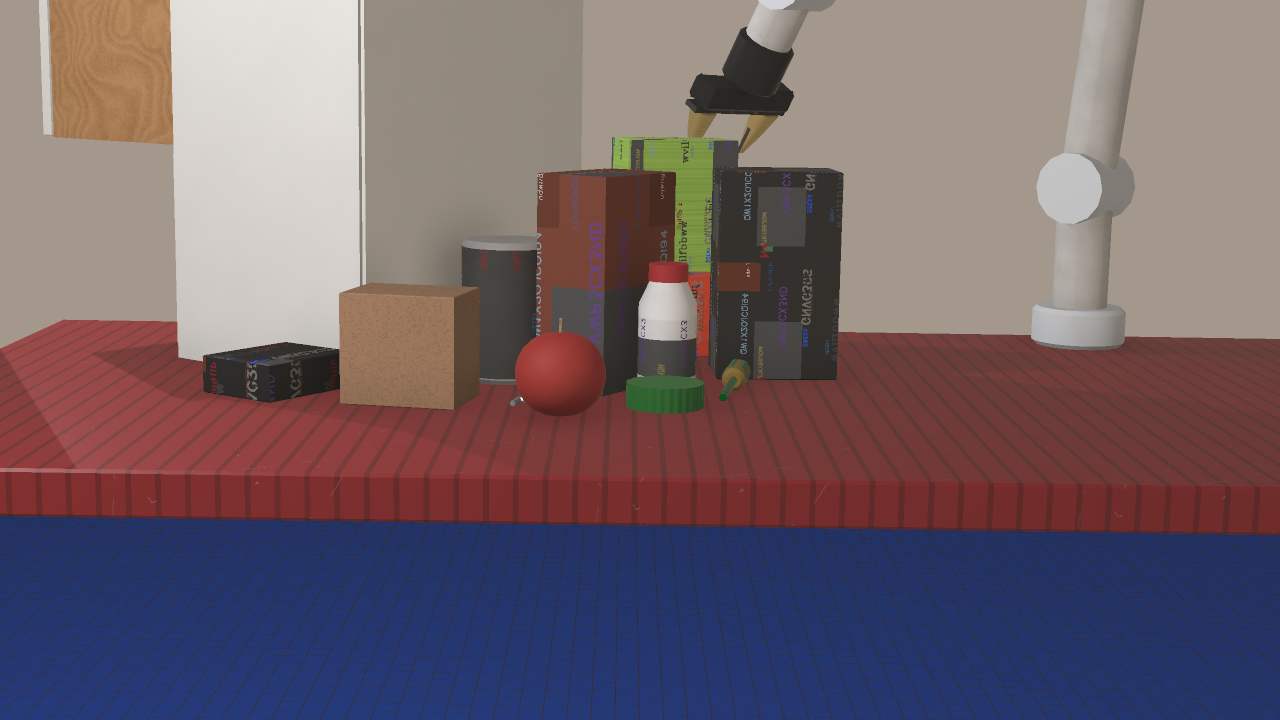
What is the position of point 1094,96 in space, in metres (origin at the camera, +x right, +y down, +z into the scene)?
(0.402, -0.233, 1.610)

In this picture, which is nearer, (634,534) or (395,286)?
(395,286)

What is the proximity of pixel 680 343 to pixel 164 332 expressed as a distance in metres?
0.541

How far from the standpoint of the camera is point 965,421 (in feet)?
4.257

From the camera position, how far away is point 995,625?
11.757ft

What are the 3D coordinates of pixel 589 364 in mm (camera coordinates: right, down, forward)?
(-35, 3, 1267)

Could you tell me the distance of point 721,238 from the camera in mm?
1433

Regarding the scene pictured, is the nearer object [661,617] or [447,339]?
[447,339]

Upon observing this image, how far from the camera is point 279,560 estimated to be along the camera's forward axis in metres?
3.957

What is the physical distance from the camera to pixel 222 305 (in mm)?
1472

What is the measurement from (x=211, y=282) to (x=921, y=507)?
2.148ft

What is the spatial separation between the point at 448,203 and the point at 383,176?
7.5cm

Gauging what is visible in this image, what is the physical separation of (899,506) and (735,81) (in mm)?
823

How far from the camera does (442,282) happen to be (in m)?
1.438

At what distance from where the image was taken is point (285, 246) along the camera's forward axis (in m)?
1.418

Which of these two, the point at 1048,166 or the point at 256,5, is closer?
the point at 256,5

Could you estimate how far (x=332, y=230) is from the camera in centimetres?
138.3
